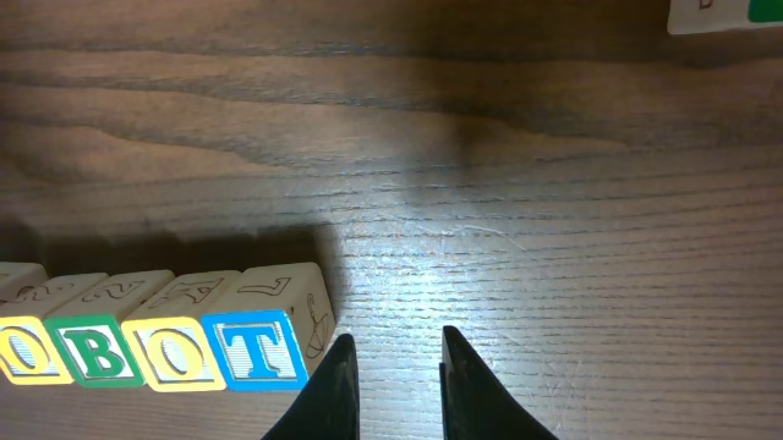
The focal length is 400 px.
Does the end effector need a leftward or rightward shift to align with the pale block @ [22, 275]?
left
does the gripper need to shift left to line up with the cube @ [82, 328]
yes
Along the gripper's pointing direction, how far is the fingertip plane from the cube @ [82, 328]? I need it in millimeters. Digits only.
31
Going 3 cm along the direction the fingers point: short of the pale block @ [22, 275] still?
yes
